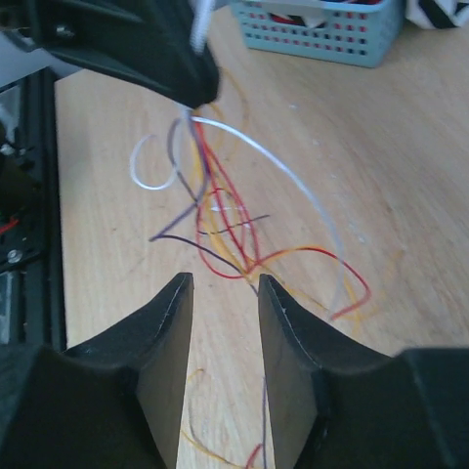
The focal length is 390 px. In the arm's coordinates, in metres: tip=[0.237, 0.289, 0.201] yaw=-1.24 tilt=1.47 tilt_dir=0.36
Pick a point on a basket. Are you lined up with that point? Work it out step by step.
Basket: at (357, 34)
Going straight down, the gripper lands at: (296, 389)
Gap right in the picture ≈ 0.110 m
Gap up in the picture ≈ 0.362 m
Picture right, in the arm's axes = (cos(yaw), sin(yaw)) = (cos(-1.24), sin(-1.24)) = (0.325, -0.946)
Picture up, in the arm's axes = (-sin(yaw), cos(yaw)) = (0.946, 0.325)
Move = gap right × picture right + gap up × picture up = 0.110 × (0.325, -0.946) + 0.362 × (0.946, 0.325) = (0.378, 0.014) m
Goal = tip + move = (0.237, 0.289) + (0.378, 0.014) = (0.615, 0.303) m
Length of the move = √(0.378² + 0.014²) = 0.378 m
Lined up (within 0.02 m)? 0.378 ≥ 0.02, so no
